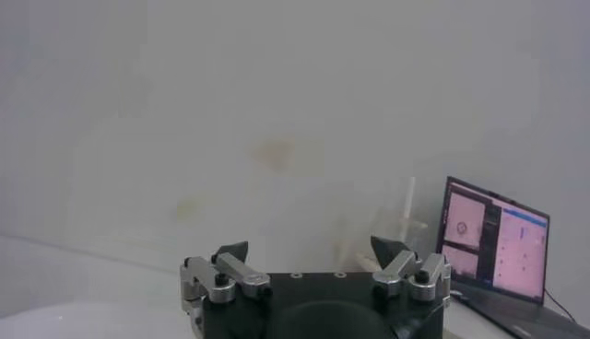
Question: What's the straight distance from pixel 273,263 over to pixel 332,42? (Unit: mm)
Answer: 559 millimeters.

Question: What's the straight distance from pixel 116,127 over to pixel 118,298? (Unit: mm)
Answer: 342 millimeters.

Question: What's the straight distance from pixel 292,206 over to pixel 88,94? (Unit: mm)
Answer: 500 millimeters.

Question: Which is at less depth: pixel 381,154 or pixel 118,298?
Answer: Pixel 118,298.

